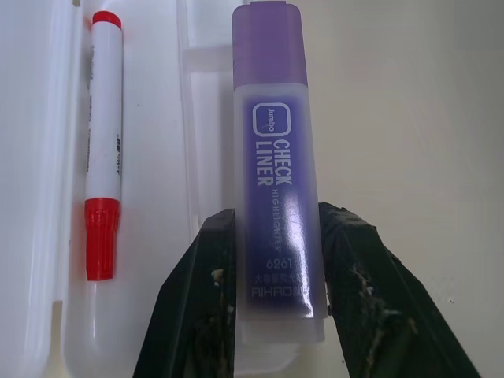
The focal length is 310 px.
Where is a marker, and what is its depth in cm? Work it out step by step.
Pixel: (104, 158)
Edge pixels: (89, 145), (120, 146)
Size in the image = √((120 − 89)² + (146 − 145)²) = 31 px
Real size ≈ 1.3 cm
Distance = focal length × real size / size in the image = 310 × 1.3 / 31 = 13.0 cm
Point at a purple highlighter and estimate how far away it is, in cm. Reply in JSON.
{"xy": [276, 158], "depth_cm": 9.3}
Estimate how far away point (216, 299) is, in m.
0.060
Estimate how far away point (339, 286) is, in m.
0.076
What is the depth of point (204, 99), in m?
0.157
